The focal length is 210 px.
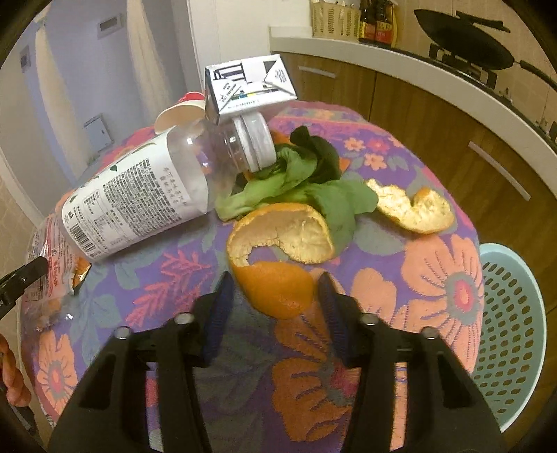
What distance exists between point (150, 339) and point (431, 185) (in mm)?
246

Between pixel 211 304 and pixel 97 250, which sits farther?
pixel 97 250

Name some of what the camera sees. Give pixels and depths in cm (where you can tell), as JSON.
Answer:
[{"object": "kitchen counter", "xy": [417, 59]}, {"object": "wok", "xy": [463, 24]}, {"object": "light blue perforated basket", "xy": [512, 334]}, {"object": "orange peel", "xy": [278, 264]}, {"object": "milk carton", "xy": [247, 87], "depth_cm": 11.7}]

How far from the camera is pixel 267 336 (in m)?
0.11

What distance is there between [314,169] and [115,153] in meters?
0.37

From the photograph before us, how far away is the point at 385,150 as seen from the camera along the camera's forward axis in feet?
0.69

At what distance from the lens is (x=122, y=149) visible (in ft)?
0.96

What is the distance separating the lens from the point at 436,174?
1.066ft

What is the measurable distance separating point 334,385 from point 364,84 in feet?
1.65

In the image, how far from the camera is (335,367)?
3.79 inches

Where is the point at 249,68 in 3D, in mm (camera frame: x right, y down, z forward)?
(-18, -104, 113)

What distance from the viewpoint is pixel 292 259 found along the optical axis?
0.456 ft

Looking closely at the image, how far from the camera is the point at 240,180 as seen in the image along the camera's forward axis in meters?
0.16

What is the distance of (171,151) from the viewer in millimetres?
105

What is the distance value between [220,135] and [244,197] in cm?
4.8

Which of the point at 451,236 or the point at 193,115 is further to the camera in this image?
the point at 193,115

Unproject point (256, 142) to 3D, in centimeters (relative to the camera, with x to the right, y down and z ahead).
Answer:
(-1.3, -5.1, 12.3)

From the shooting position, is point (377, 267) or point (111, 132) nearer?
point (377, 267)
